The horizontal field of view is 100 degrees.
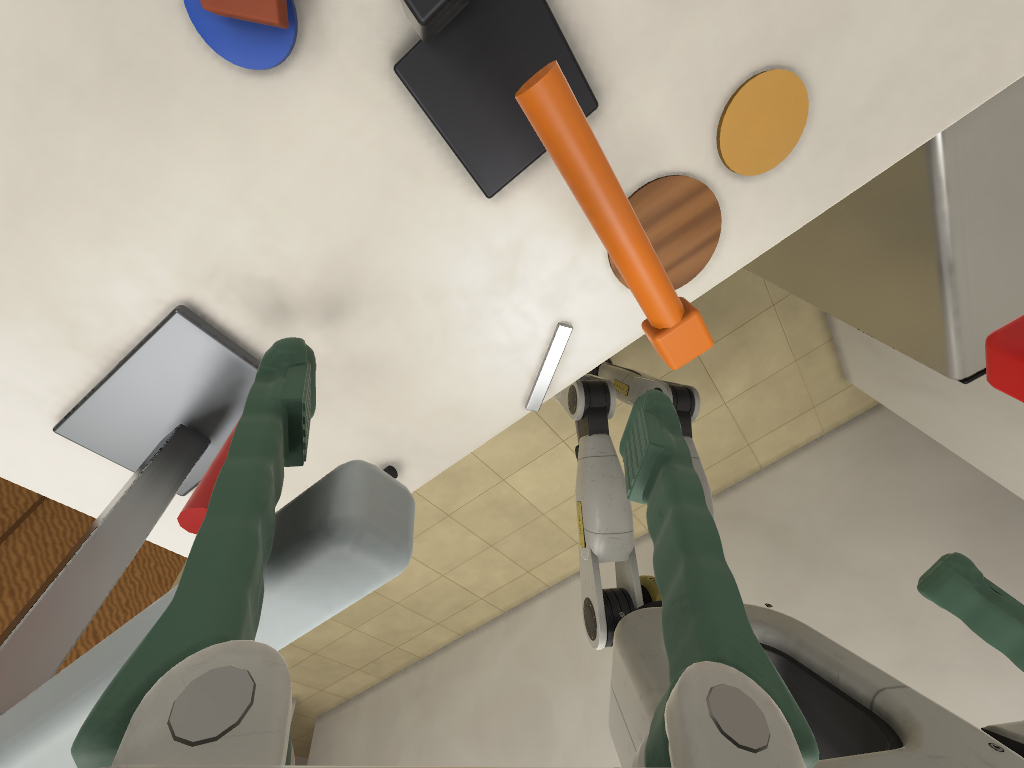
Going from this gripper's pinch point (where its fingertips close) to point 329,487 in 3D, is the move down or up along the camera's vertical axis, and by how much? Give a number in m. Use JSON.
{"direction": "down", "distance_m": 0.021}

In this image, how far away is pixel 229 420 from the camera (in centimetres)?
39.5

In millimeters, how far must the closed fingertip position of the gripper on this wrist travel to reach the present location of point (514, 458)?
1582

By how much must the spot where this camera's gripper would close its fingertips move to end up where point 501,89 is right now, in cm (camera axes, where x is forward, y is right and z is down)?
(10.9, 0.6, -20.2)

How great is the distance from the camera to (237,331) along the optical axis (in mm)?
363

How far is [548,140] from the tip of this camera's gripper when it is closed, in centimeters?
12.2

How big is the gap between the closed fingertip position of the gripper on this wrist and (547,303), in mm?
232

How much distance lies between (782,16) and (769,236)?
15.7cm

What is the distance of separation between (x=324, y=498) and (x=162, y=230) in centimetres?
32.5

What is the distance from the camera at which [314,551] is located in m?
0.102

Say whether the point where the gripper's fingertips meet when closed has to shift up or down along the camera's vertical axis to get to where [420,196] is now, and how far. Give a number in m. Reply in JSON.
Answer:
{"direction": "up", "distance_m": 0.149}

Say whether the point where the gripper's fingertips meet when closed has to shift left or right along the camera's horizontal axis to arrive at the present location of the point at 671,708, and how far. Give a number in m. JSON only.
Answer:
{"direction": "right", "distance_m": 0.039}

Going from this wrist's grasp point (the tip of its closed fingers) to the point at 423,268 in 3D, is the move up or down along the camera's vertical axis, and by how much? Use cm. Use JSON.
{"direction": "up", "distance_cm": 10.2}

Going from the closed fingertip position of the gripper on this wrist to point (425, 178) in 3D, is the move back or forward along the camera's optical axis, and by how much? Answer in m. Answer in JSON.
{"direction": "forward", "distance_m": 0.145}

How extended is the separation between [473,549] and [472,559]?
0.074 m

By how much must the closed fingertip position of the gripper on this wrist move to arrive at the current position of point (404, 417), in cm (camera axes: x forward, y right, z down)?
(25.9, -9.5, 2.8)

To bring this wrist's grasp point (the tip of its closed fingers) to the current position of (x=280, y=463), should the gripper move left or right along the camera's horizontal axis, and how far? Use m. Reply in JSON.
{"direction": "left", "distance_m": 0.050}

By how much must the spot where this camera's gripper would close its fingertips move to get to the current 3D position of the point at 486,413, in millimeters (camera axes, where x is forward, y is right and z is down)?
(271, -13, 24)

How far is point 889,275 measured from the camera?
0.590 meters

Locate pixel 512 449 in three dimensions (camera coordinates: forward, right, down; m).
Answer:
(1.703, 0.002, 0.259)
